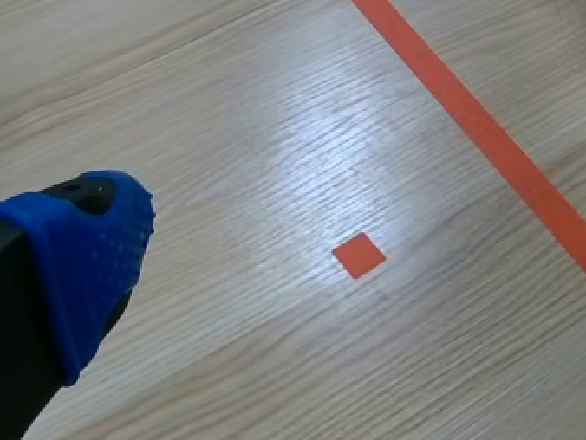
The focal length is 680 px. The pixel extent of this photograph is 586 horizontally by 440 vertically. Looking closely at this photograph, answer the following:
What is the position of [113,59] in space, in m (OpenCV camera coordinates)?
(-0.106, -0.095, 0.404)

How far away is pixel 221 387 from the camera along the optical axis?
31.9 centimetres

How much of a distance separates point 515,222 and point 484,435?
0.108m

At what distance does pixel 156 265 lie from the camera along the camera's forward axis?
346 mm

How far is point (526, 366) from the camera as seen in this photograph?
31.6cm

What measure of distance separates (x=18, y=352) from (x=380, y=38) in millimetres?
349

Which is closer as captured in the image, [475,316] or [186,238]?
[475,316]

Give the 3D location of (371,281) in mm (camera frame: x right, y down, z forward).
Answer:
(39, 30, 337)

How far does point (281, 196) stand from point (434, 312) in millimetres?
98

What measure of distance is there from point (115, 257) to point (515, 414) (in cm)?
25.2

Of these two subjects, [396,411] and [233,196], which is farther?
[233,196]

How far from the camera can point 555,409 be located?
307 mm

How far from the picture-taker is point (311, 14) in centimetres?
41.2

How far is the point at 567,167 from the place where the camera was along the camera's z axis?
0.359 m

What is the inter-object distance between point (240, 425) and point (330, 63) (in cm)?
20.7

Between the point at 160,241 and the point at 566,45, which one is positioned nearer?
the point at 160,241

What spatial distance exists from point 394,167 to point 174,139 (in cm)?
12.1

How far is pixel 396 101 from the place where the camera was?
0.382 m

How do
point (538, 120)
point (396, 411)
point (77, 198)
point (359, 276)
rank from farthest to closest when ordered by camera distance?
point (538, 120) > point (359, 276) > point (396, 411) > point (77, 198)

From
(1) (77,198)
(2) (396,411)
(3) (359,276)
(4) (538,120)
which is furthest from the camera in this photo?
(4) (538,120)

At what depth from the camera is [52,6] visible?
16.71 inches

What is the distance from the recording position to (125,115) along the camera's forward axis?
15.20 inches

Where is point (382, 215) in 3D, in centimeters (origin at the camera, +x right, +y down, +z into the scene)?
(4.6, -0.2, 35.2)
